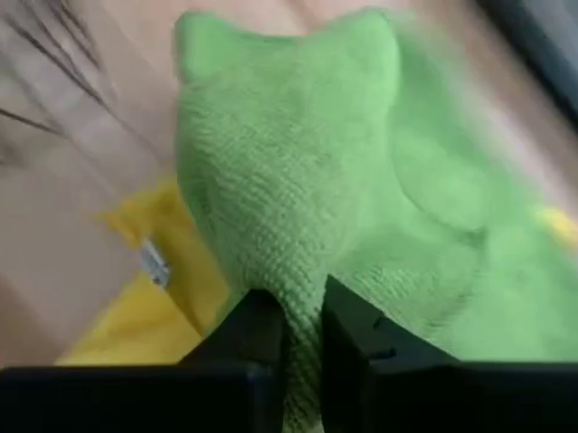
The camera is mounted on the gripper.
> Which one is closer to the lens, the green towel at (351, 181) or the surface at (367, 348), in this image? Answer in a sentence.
Of the green towel at (351, 181) and the surface at (367, 348), the lower depth value goes to the surface at (367, 348).
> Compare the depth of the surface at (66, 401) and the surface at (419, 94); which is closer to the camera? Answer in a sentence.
For the surface at (66, 401) versus the surface at (419, 94), closer to the camera is the surface at (66, 401).
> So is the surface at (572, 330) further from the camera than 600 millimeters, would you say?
nope
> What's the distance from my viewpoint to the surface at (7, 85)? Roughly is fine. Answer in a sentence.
The photo places the surface at (7, 85) at a depth of 209 millimeters.
